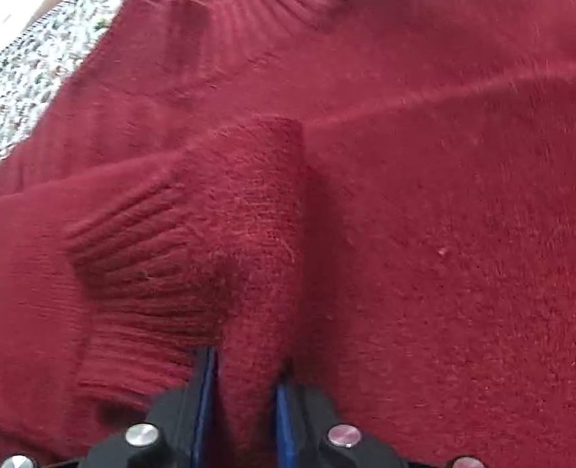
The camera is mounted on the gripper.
Query: how far the sleeve seen at (177,250) from the spot at pixel (0,327)
I need it in meters. Round it.
Result: 0.15
Query: In terms of distance from the camera, does the spot at pixel (345,446) exceed the sleeve seen at (177,250)? (Y/N)
Result: N.
Query: At what distance from the camera does the spot at pixel (445,175) appear? I need it in meters. Round it.
Result: 0.12
Query: The spot at pixel (369,91) from the spot at pixel (345,446), distance? I need it in meters. Round it.
Result: 0.11
Query: what depth is the spot at pixel (408,422) at
I need it in meters. Round it.
Result: 0.11
Query: distance camera the spot at pixel (0,327)
I need it in meters. Round it.
Result: 0.19
